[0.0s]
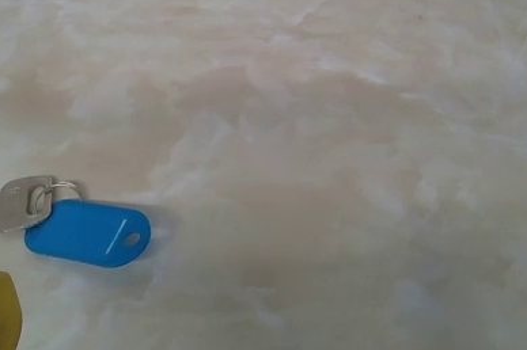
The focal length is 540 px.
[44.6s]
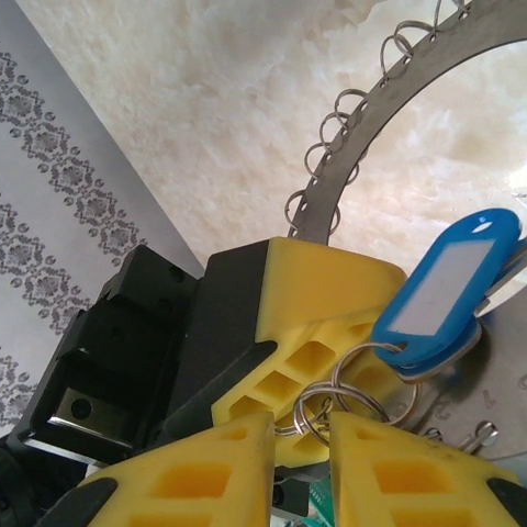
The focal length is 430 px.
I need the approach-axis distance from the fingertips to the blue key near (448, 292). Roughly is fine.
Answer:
about 8 mm
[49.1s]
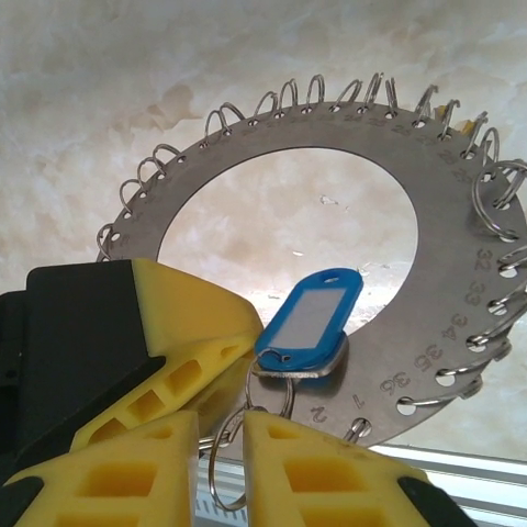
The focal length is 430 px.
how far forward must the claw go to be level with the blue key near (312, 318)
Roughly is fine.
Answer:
about 30 mm
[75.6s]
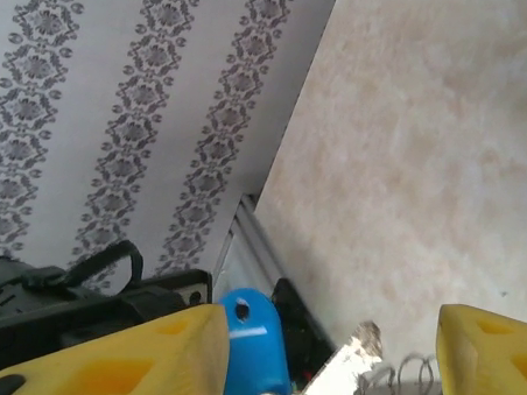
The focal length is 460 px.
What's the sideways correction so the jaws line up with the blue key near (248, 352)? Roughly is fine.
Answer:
22 mm to the left
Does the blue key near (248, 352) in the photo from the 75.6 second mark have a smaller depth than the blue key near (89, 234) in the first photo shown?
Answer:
yes
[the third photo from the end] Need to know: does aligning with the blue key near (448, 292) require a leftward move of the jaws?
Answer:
no
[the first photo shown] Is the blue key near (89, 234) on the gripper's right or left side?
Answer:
left
